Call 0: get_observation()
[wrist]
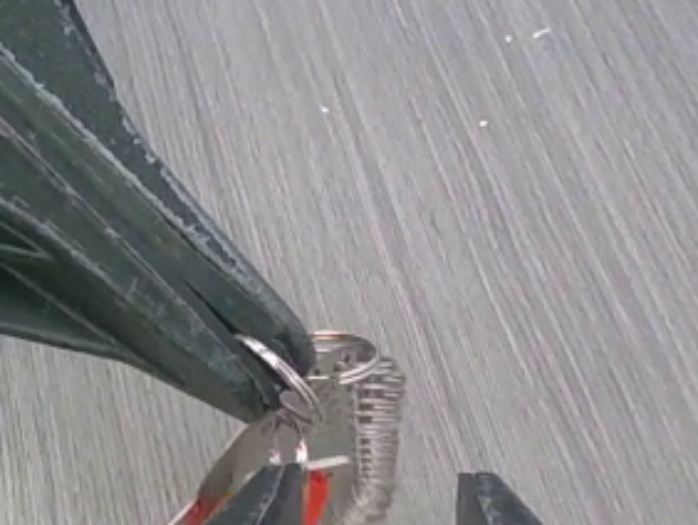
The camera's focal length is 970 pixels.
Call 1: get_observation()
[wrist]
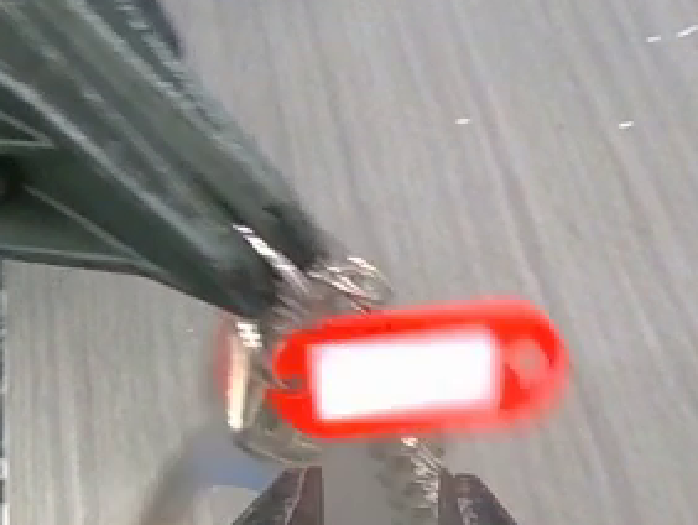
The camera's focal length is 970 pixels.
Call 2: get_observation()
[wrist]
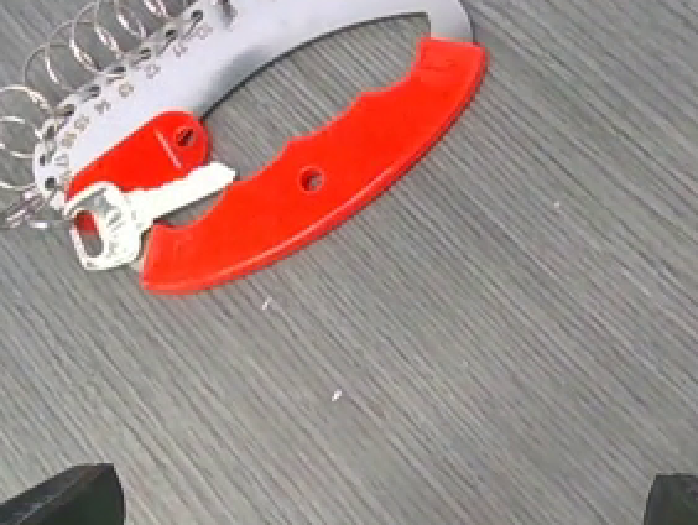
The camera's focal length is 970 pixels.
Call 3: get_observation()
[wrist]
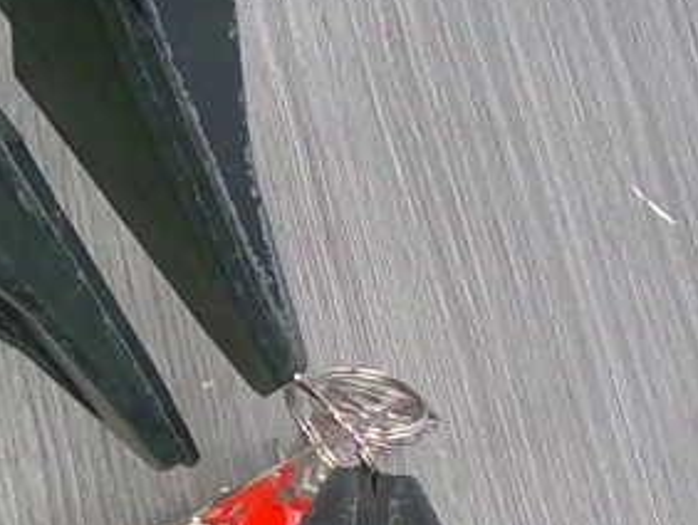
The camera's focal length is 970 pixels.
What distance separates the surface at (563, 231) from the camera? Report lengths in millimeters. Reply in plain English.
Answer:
Estimated at 381 mm.
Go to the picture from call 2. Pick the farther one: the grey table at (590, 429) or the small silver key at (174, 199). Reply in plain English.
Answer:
The small silver key.
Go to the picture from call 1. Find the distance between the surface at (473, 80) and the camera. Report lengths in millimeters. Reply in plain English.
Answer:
About 465 mm from the camera.
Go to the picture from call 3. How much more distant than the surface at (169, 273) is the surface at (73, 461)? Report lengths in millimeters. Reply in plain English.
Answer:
Around 134 mm deeper.
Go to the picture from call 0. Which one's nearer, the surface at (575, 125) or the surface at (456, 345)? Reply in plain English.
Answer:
The surface at (456, 345) is closer.
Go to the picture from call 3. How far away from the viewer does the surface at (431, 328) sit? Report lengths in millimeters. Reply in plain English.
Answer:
Its depth is about 349 mm.
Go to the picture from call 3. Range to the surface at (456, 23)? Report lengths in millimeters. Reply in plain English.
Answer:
Depth: 396 mm.
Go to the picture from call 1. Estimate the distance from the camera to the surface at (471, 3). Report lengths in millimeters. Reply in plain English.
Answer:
That's 494 mm.
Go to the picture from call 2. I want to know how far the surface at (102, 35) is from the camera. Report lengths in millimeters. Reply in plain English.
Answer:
Roughly 323 mm from the viewpoint.
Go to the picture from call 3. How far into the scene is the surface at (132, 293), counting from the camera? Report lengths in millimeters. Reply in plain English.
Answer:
317 mm.
